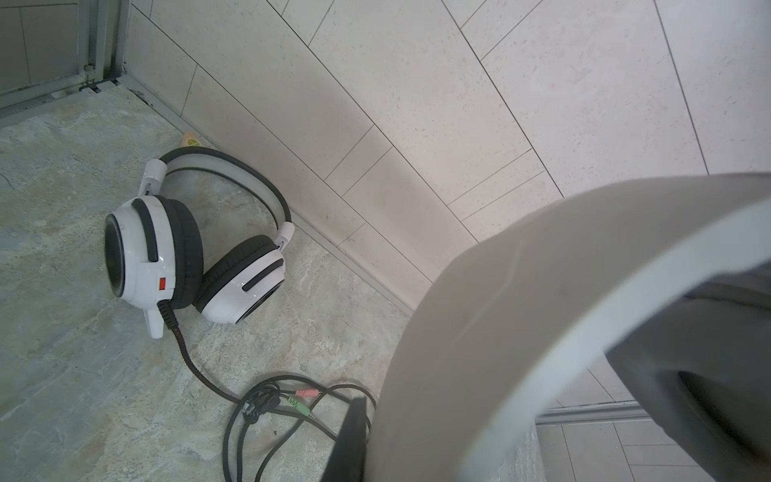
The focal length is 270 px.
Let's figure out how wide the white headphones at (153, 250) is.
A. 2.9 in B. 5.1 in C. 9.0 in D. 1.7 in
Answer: C.
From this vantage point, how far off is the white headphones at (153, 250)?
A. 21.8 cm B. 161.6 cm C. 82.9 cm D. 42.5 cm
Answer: A.
